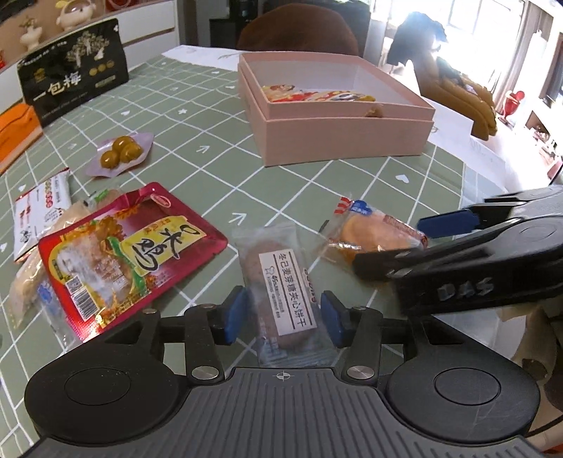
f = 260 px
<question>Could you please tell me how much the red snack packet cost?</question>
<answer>I'm afraid I can't tell its price from this photo.</answer>
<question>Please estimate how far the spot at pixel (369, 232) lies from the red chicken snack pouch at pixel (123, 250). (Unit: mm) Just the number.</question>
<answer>169</answer>
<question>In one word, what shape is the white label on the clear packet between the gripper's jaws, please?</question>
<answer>Rectangular</answer>
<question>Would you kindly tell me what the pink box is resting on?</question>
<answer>The pink box is on the table with the green and white grid-patterned surface.</answer>
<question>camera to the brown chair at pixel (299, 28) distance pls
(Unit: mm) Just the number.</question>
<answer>802</answer>
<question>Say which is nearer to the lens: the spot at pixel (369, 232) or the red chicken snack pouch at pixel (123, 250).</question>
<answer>red chicken snack pouch</answer>
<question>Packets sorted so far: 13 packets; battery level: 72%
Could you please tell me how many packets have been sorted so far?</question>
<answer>13 packets</answer>
